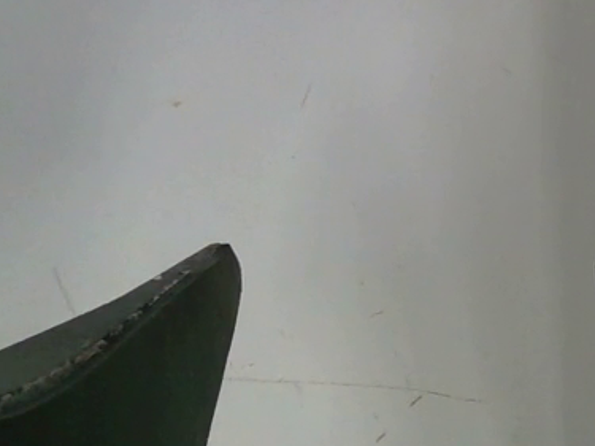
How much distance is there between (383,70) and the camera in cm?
28.0

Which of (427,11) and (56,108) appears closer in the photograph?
(56,108)

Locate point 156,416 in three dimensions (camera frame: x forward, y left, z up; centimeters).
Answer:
(11.3, 2.1, -3.0)

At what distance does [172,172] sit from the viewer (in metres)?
0.261

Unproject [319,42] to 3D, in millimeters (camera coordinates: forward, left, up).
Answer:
(275, -9, 73)

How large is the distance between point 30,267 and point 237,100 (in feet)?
0.300

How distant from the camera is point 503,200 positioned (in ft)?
0.935

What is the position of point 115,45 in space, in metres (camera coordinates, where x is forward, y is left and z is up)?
(0.261, 0.065, 0.065)

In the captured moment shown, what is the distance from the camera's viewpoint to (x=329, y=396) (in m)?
0.265

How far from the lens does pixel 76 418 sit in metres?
0.090

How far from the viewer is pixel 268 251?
265 mm

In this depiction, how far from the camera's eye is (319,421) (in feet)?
0.866

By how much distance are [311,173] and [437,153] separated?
0.178ft

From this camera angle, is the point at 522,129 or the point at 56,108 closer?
the point at 56,108

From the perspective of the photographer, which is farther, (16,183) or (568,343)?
(568,343)

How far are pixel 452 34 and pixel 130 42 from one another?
13.1cm

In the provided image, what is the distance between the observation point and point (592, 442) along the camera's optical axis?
284 mm

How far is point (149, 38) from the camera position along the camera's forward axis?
0.865 ft

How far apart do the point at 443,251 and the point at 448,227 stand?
1.0 centimetres

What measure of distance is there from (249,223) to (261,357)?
0.164ft

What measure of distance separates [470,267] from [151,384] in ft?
0.633
